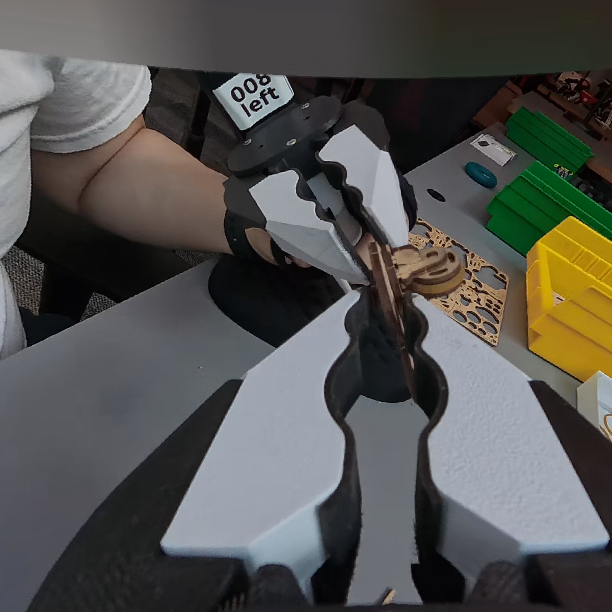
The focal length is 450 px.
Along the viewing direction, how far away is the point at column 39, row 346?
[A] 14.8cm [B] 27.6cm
B
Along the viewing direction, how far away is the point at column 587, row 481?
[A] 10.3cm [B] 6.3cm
B
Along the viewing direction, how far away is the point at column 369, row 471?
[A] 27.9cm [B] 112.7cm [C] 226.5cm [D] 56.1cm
A
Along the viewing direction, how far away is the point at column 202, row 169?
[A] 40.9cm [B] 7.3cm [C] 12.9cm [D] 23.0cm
A
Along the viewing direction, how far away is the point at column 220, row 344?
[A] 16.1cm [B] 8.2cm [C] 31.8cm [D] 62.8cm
C
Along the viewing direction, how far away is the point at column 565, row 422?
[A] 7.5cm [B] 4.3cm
A
